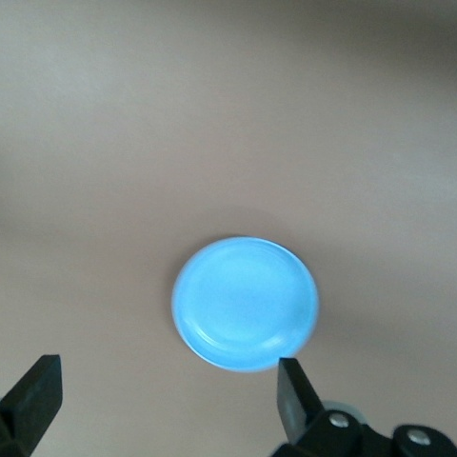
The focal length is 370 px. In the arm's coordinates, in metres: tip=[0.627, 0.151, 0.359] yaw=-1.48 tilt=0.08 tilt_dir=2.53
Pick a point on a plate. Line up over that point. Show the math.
Plate: pixel (245, 295)
Spot straight below the gripper: (200, 227)
Error right in the picture ≈ 0.064 m
Error up in the picture ≈ -0.098 m
Picture right, in the arm's axes = (cos(yaw), sin(yaw)) = (cos(-1.48), sin(-1.48)) = (0.091, -0.996)
Picture up, in the arm's axes = (-sin(yaw), cos(yaw)) = (0.996, 0.091)
Move = error right × picture right + error up × picture up = 0.064 × (0.091, -0.996) + (-0.098) × (0.996, 0.091) = (-0.092, -0.073) m
Goal = tip + move = (0.627, 0.151) + (-0.092, -0.073) = (0.535, 0.078) m
Length of the move = √((-0.092)² + (-0.073)²) = 0.117 m
Lined up already (within 0.02 m)? 0.117 ≥ 0.02, so no
